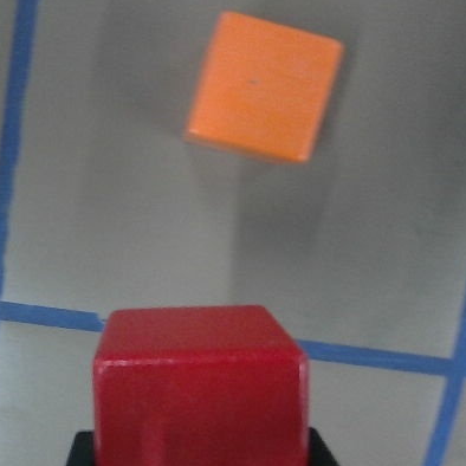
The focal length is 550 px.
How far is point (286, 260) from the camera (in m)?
0.277
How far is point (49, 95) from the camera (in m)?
0.262
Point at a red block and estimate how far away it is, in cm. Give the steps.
Position in the image: (202, 434)
Opposite edges: (96, 425), (306, 425)
Span in pixels = 306 - 96 = 210 px
Actual span ≈ 4.9 cm
Distance = focal length · actual span / span in pixels = 550 · 4.9 / 210 = 12.8 cm
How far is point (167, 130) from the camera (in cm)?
26.5
